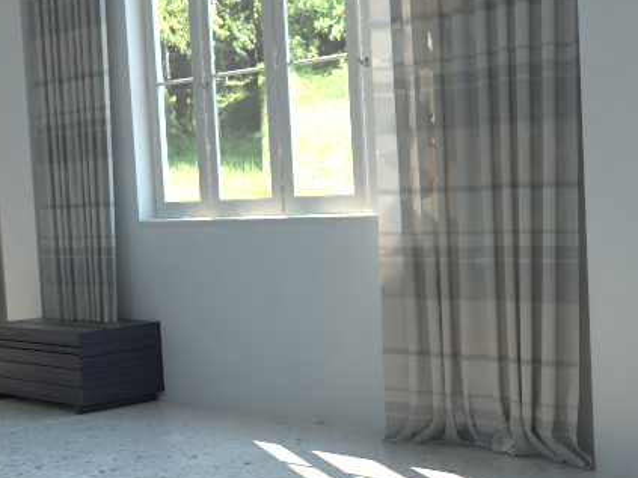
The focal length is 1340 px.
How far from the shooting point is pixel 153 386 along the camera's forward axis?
264 inches

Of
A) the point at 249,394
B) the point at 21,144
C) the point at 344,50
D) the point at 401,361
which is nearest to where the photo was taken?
the point at 401,361

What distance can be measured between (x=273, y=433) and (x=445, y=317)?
101 centimetres

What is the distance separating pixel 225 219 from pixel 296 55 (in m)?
0.85

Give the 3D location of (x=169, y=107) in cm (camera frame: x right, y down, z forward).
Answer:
(-75, -66, 673)

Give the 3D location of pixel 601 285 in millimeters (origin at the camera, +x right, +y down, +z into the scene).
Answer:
(971, 164, 4699)

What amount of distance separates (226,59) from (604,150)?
2.30 meters

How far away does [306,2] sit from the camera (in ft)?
19.6

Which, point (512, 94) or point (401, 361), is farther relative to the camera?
point (401, 361)

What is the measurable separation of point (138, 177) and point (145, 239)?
12.6 inches

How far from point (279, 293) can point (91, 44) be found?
70.1 inches

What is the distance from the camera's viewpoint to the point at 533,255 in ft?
16.3

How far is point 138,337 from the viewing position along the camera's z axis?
262 inches

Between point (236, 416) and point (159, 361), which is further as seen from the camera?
point (159, 361)

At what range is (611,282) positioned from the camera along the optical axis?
4669 millimetres

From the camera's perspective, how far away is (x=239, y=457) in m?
5.27

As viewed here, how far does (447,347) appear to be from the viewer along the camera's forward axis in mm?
5230

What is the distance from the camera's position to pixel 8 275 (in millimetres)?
7564

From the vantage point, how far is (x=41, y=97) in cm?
717

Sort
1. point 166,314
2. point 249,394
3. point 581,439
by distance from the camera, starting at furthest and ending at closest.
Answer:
point 166,314, point 249,394, point 581,439

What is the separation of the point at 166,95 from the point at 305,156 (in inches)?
41.3

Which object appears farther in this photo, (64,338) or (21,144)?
(21,144)

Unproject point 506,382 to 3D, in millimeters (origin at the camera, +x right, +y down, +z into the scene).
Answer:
(703, 542, 5087)
